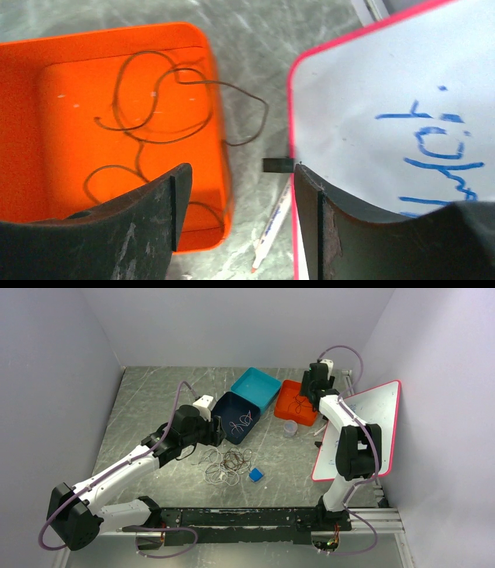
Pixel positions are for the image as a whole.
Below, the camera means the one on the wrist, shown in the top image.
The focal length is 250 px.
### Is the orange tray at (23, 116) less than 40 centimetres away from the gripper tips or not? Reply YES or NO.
YES.

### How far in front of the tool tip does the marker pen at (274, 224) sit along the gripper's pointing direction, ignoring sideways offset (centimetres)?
1.4 centimetres.

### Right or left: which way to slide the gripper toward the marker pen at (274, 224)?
Right.

